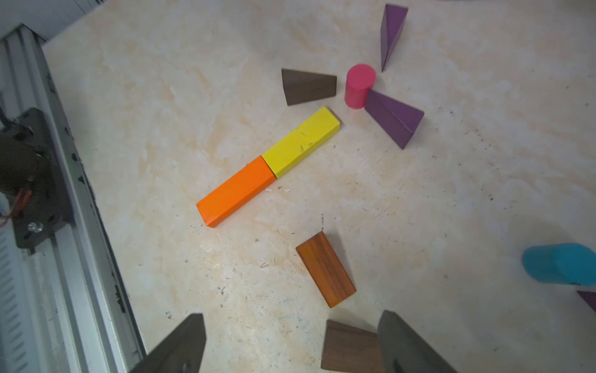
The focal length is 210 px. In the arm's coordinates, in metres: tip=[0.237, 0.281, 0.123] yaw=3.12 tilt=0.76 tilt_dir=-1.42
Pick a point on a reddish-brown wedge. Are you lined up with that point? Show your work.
Reddish-brown wedge: pixel (325, 273)
Going straight down, the gripper lands at: (312, 289)
Offset right in the image ≈ 0.013 m
Offset up in the image ≈ 0.014 m
Image right, in the arm's axes = (cos(yaw), sin(yaw)) = (cos(3.12), sin(3.12)) = (-1.000, 0.022)
Image up, in the arm's axes = (-sin(yaw), cos(yaw)) = (-0.022, -1.000)
Move = offset right * image right + offset up * image up = 0.013 * (-1.000, 0.022) + 0.014 * (-0.022, -1.000) = (-0.013, -0.014) m
Target = tip + move = (0.237, 0.281) + (-0.013, -0.014) = (0.224, 0.267) m
Distance to move = sqrt((-0.013)^2 + (-0.014)^2) = 0.019 m
Lined up (within 0.02 m)? 0.019 < 0.02, so yes
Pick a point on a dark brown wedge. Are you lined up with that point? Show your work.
Dark brown wedge: pixel (350, 350)
Going straight down, the gripper lands at: (312, 289)
Offset right in the image ≈ 0.031 m
Offset up in the image ≈ -0.042 m
Image right, in the arm's axes = (cos(yaw), sin(yaw)) = (cos(3.12), sin(3.12)) = (-1.000, 0.022)
Image up, in the arm's axes = (-sin(yaw), cos(yaw)) = (-0.022, -1.000)
Move = offset right * image right + offset up * image up = 0.031 * (-1.000, 0.022) + (-0.042) * (-0.022, -1.000) = (-0.030, 0.043) m
Target = tip + move = (0.237, 0.281) + (-0.030, 0.043) = (0.207, 0.324) m
Distance to move = sqrt((-0.030)^2 + 0.043^2) = 0.052 m
Lined up (within 0.02 m)? 0.052 >= 0.02, so no
